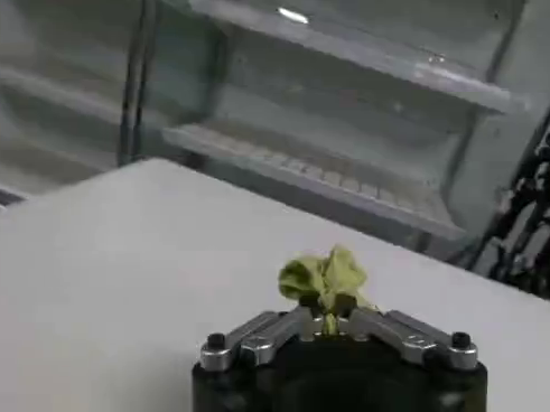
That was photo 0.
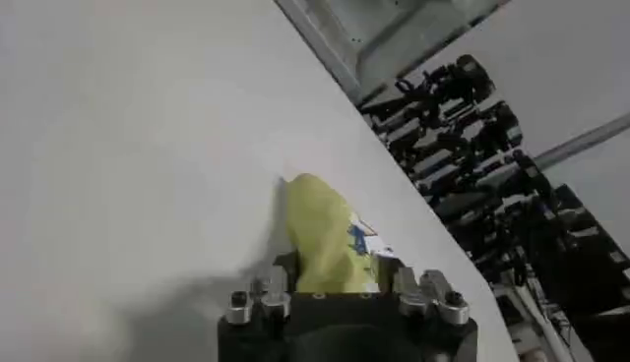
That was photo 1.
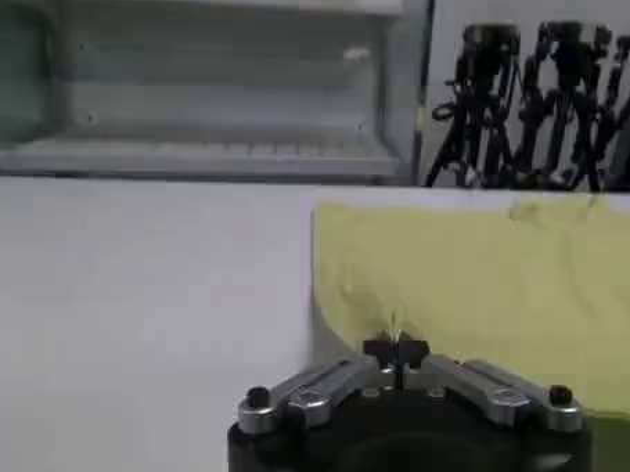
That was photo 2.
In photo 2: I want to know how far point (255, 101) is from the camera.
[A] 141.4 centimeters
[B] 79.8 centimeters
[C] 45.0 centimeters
[A] 141.4 centimeters
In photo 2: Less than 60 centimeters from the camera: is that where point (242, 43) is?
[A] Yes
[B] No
[B] No
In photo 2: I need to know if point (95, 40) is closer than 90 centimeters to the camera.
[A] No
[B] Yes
[A] No
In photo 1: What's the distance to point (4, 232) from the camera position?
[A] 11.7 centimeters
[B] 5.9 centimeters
[A] 11.7 centimeters
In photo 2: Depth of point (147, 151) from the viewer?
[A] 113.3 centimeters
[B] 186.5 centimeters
[A] 113.3 centimeters
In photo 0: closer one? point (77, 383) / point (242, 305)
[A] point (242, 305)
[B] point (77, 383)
[B] point (77, 383)
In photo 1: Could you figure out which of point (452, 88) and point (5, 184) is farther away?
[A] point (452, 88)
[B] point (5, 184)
[A] point (452, 88)
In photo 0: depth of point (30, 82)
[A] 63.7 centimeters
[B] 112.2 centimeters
[B] 112.2 centimeters
